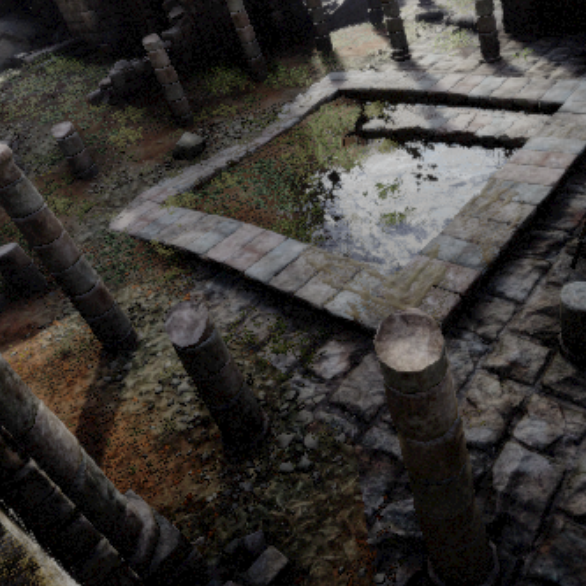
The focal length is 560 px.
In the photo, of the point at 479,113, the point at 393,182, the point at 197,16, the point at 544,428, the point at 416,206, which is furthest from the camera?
the point at 197,16

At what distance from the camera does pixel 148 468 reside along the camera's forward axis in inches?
318

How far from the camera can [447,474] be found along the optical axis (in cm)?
444

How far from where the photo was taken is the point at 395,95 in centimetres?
1619

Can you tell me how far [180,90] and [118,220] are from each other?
5.18 meters

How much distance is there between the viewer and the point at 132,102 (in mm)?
19008

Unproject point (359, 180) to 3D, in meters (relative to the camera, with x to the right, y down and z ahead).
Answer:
(1.70, -2.81, 13.59)

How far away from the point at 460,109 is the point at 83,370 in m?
11.3

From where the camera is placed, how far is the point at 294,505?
7093 mm

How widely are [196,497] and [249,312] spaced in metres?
3.55

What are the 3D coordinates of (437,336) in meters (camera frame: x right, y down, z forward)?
(1.03, 0.30, 3.90)

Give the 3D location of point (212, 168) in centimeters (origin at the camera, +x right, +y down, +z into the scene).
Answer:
(-212, -346, 1548)

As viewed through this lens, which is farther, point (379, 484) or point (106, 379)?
point (106, 379)

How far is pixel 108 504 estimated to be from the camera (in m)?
5.36

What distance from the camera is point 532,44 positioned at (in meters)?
16.8

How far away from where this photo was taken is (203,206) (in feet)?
46.4

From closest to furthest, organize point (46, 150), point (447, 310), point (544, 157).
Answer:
point (447, 310), point (544, 157), point (46, 150)

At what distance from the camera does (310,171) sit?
14579 millimetres

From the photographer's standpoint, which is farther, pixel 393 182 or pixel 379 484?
pixel 393 182

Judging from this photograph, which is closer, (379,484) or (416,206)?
(379,484)

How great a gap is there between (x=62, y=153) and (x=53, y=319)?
751cm

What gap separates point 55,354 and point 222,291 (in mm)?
3040

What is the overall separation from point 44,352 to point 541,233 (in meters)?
9.11
